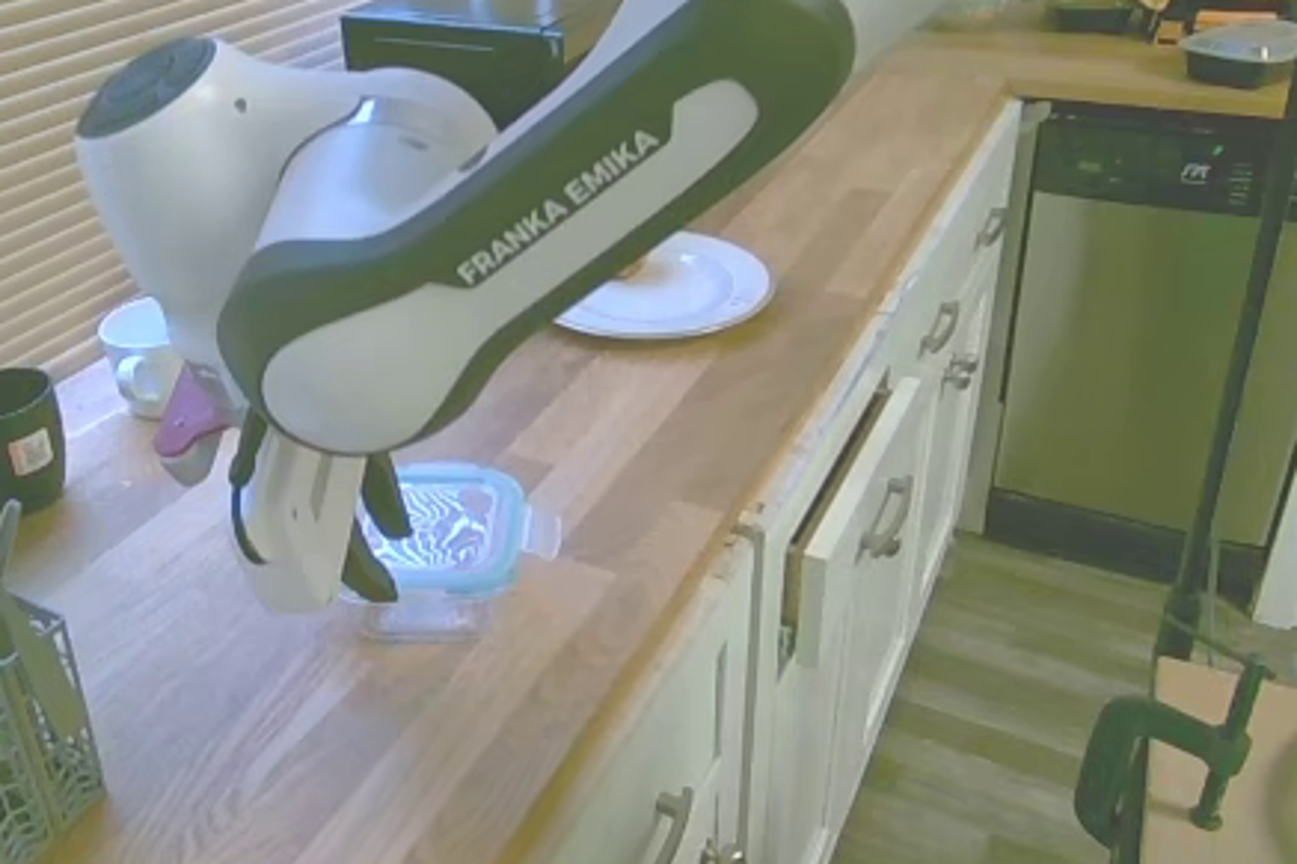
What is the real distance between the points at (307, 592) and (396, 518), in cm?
15.0
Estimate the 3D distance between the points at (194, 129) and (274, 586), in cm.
22.8
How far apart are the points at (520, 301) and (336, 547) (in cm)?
23.7
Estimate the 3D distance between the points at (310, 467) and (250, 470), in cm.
4.1
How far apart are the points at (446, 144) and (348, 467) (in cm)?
21.5
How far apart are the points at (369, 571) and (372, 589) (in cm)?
2.6
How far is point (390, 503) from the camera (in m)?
0.709
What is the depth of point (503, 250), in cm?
40.3
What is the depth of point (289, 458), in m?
0.565
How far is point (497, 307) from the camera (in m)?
0.418
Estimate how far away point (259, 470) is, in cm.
55.6
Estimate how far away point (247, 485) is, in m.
0.539
